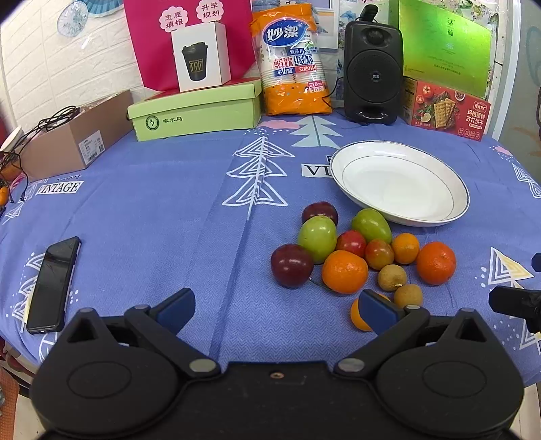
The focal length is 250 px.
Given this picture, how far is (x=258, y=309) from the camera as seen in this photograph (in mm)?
203

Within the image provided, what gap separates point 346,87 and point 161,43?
0.423m

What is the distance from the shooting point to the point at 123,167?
395 millimetres

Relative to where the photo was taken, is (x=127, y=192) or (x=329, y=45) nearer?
(x=127, y=192)

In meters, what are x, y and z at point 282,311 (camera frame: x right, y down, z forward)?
(0.005, 0.065, 0.199)

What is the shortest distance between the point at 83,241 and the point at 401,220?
0.394 meters

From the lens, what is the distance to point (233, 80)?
0.498m

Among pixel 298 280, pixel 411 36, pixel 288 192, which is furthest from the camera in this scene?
pixel 411 36

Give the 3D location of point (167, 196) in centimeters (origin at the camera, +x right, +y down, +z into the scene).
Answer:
(-14.9, -4.9, 31.9)

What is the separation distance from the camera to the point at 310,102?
1.576 feet

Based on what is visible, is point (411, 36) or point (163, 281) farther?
point (411, 36)

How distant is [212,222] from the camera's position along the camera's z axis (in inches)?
10.85

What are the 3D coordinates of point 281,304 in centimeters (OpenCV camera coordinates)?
(0.3, 6.0, 20.3)

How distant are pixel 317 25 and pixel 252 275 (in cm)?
56.0

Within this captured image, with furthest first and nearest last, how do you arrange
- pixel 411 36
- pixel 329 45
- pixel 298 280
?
pixel 329 45 → pixel 411 36 → pixel 298 280

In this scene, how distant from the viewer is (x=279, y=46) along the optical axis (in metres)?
0.409

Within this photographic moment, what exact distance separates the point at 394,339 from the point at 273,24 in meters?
0.551

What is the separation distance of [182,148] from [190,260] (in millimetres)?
272

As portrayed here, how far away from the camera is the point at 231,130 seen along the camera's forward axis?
1.526 ft

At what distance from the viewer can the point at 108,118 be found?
46.6 cm

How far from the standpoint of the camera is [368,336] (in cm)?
17.8

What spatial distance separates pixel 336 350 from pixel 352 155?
0.287 metres
